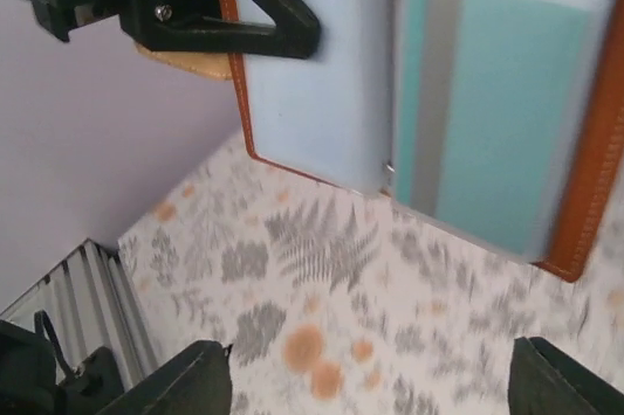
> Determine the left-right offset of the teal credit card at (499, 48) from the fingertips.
1.3 inches to the right.
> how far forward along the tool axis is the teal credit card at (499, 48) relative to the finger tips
About 3.0 inches.
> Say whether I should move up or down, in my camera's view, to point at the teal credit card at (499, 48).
Up.
